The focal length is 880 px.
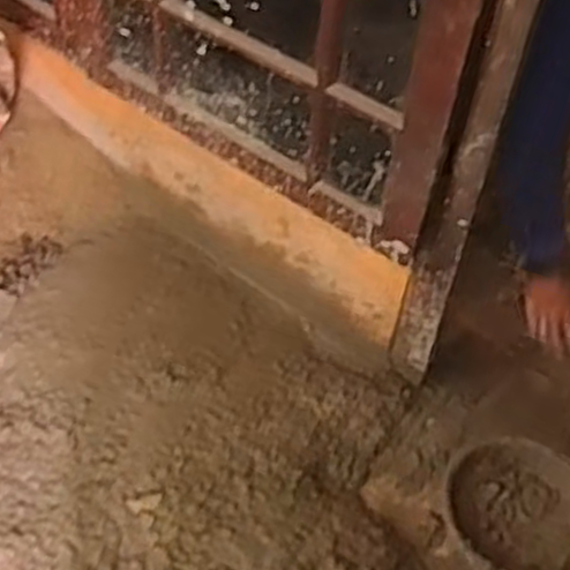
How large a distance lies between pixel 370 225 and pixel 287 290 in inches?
14.24

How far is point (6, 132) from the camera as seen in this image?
1807 mm

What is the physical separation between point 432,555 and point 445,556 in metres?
0.022

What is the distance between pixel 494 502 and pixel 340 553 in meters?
0.257

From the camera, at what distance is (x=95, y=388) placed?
1637mm

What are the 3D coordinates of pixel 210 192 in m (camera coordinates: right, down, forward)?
(-0.144, -0.179, 1.685)

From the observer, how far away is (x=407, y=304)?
1531 mm

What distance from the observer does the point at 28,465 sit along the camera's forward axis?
1.557 meters

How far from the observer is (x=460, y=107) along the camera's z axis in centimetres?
115.3

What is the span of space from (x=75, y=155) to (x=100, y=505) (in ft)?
2.383

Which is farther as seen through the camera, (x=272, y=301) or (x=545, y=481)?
(x=272, y=301)

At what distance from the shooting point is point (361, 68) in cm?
117.5

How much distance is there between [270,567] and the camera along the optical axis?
150.0 cm

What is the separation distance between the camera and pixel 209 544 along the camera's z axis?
4.946ft

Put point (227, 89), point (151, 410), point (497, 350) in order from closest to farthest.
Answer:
point (227, 89)
point (151, 410)
point (497, 350)

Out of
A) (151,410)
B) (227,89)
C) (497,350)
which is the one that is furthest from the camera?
(497,350)

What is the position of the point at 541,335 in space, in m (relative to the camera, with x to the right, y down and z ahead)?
(0.408, 0.073, 1.486)

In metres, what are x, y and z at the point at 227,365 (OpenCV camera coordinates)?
(-0.107, 0.140, 1.650)

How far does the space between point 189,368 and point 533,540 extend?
62.6cm

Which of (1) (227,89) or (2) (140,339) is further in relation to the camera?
(2) (140,339)

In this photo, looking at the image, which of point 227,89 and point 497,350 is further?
point 497,350

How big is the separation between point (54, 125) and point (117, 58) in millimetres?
413

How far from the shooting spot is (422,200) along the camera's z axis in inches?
49.32
